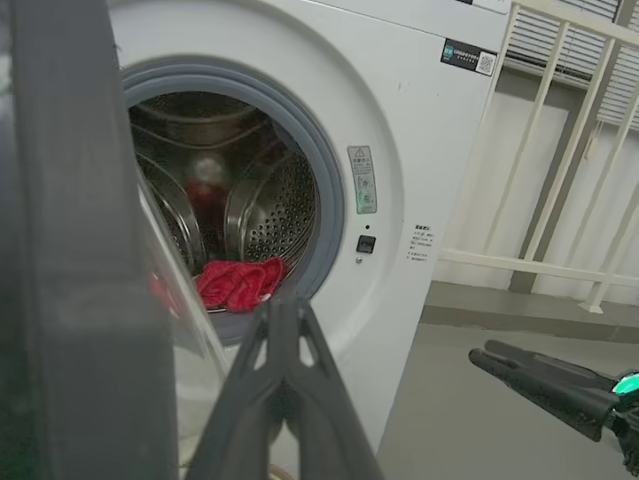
Q: How far from the camera would you say the cream railing @ column 616, row 145 is?
[A] 0.30 m [B] 1.35 m [C] 0.64 m [D] 2.85 m
A: B
Q: Could you estimate how far point column 588, row 190 is from the camera?
[A] 0.50 m [B] 1.42 m [C] 0.84 m
A: B
Q: Is point column 416, row 204 or is point column 604, row 102 the farther one from the camera?
[A] point column 416, row 204 [B] point column 604, row 102
A: B
Q: is the camera less than 1 m away from point column 343, row 104
[A] Yes [B] No
A: A
